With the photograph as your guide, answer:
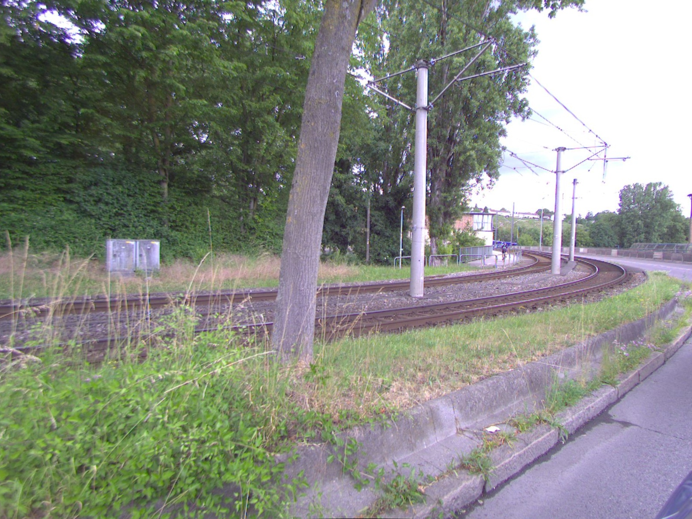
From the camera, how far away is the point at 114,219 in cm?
1566

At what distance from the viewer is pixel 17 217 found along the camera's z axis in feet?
45.5

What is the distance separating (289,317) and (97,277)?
302 inches

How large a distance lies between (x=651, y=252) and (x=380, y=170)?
37.4 m

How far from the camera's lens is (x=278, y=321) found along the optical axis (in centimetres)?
801

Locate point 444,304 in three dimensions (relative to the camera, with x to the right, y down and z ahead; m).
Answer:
(2.57, 1.11, 11.07)

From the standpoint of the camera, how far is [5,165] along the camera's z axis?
48.9 feet

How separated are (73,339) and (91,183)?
38.7ft

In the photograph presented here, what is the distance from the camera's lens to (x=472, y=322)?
7.10m

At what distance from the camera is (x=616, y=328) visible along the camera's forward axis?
598cm

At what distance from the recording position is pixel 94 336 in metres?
6.87

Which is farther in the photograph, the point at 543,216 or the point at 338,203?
the point at 543,216

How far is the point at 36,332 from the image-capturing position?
663 cm

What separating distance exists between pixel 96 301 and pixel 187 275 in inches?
175

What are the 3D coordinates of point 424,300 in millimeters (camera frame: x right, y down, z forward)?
(2180, 1080, 11763)

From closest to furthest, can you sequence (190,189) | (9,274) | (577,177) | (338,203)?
(9,274)
(190,189)
(338,203)
(577,177)

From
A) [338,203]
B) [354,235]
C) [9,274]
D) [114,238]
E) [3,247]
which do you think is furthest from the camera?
[354,235]

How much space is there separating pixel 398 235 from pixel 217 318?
79.7 feet

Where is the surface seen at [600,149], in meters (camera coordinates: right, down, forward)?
(12.93, -5.37, 21.17)

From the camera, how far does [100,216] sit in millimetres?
15292

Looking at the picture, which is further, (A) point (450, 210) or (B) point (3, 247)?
(A) point (450, 210)

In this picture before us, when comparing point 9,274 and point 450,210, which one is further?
point 450,210

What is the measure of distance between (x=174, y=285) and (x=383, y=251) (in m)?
18.7
